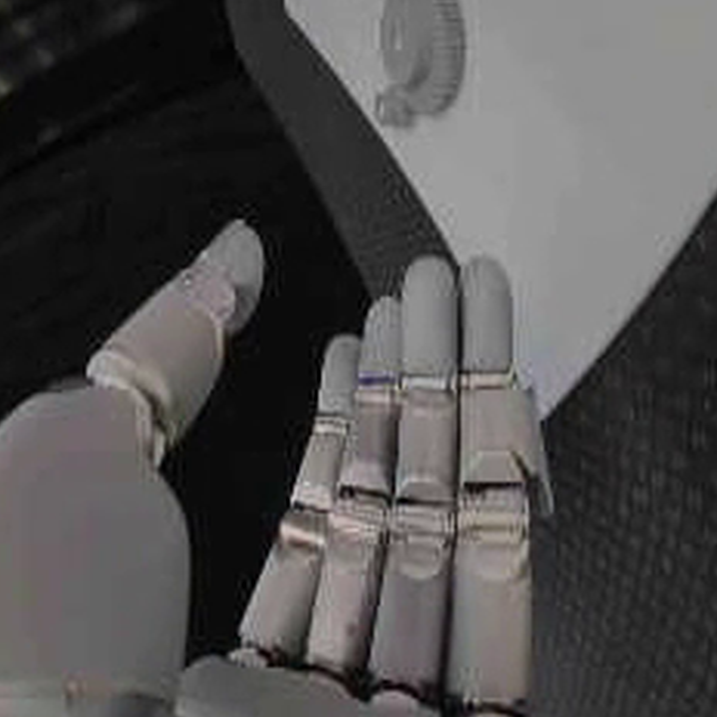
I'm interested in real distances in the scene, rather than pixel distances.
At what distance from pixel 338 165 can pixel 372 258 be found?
0.284ft

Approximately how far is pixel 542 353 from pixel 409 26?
13.8 centimetres

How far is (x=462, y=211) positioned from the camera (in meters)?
0.232

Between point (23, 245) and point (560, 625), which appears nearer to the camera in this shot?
point (560, 625)

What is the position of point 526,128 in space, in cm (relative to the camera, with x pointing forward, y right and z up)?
(16.6, 7.4, 7.6)

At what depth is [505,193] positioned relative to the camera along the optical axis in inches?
7.55

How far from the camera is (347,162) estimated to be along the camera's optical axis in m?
0.399

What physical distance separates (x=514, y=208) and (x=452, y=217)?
0.058 m

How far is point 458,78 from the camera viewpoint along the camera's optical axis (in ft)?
0.627

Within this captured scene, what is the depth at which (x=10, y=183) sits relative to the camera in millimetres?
1434

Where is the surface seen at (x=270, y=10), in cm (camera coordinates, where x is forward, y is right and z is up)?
(44.4, -8.1, 34.0)

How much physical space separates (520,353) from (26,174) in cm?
214.9

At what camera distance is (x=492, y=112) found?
0.182 meters

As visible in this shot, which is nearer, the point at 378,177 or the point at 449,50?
the point at 449,50

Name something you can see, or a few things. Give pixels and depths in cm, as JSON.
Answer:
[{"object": "gear", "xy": [424, 35], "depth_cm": 18.7}]

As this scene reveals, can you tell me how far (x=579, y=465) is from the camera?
19.1cm

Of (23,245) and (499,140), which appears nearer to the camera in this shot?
(499,140)

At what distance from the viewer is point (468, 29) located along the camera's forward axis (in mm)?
176
